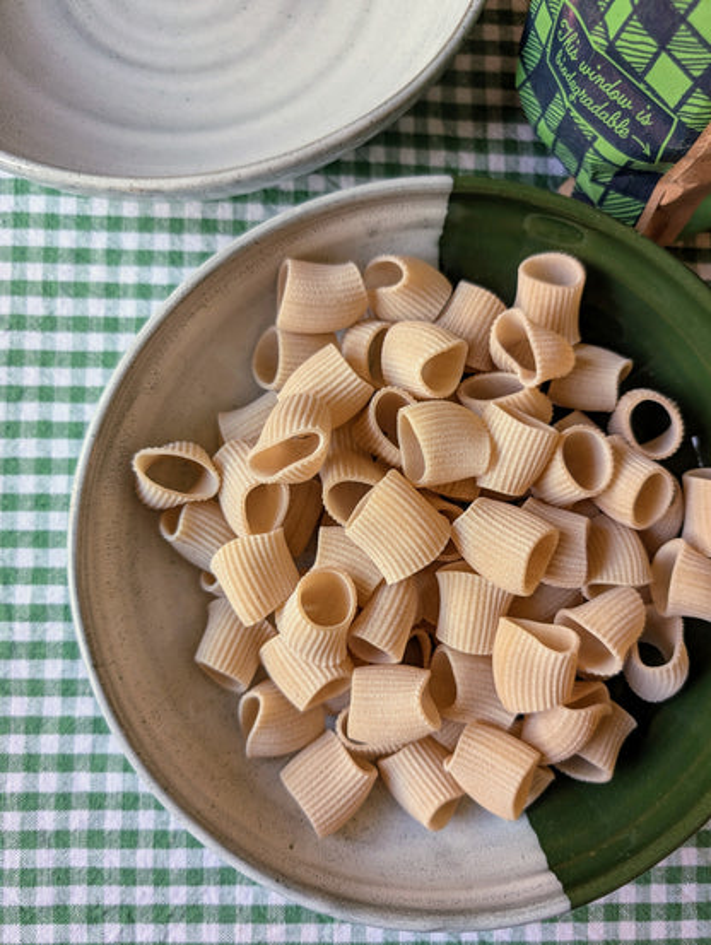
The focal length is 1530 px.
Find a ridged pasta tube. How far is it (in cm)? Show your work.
Pixel: (392, 530)
Endpoints: (373, 487), (423, 566)
Span in pixels = sqrt((423 - 373)^2 + (566 - 487)^2) = 93 px
Real span: about 2.9 cm
Depth = focal length * real span / span in pixels = 1530 * 2.9 / 93 = 47.7 cm
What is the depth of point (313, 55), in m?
0.517
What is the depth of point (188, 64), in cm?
51.6
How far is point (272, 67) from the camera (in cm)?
51.7
